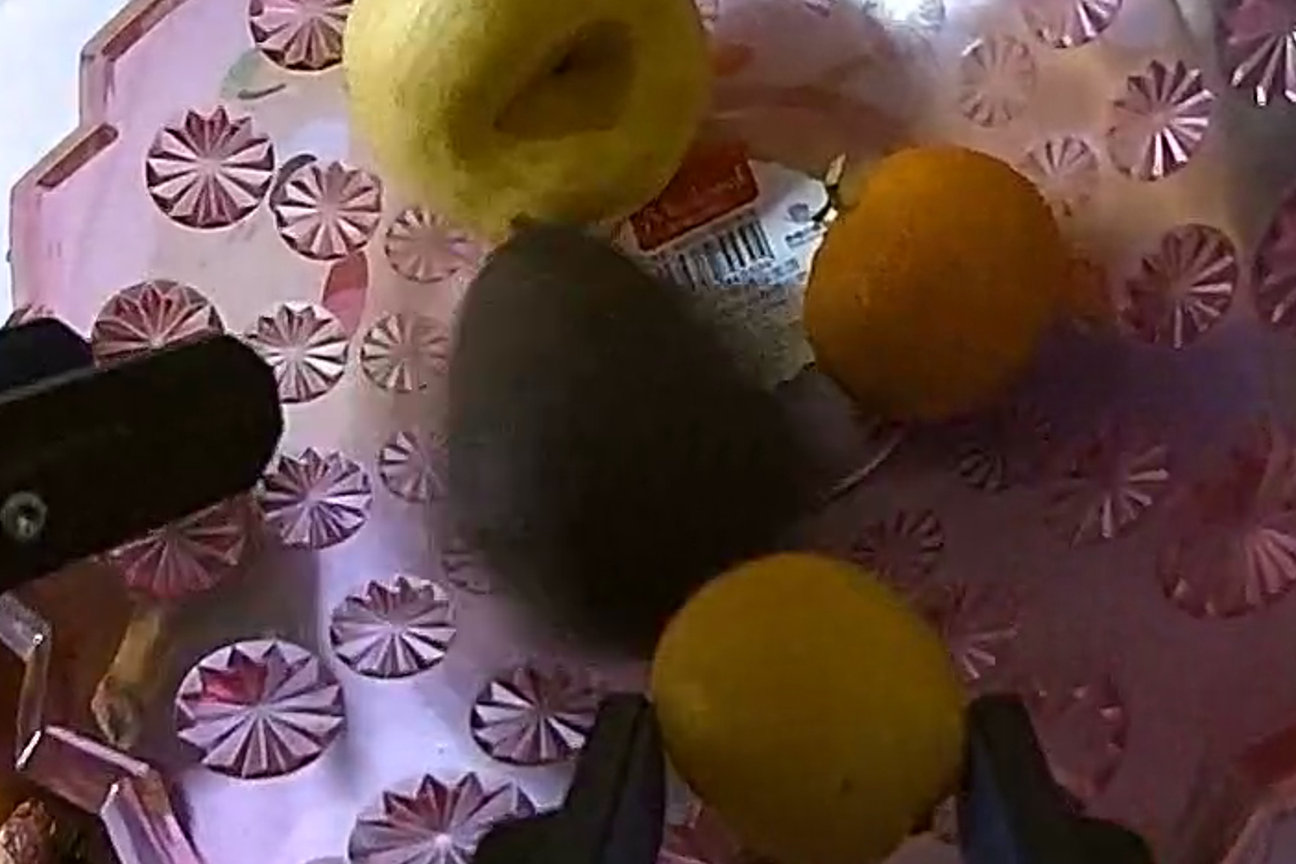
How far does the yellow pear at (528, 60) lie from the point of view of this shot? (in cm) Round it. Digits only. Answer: 18
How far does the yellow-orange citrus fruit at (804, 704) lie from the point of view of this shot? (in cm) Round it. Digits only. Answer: 11
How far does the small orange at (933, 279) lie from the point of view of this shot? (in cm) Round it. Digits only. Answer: 17
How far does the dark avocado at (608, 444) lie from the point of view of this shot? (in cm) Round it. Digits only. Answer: 16
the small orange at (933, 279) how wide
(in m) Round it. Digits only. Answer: 0.04
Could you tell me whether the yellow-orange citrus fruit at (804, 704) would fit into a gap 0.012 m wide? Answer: nope
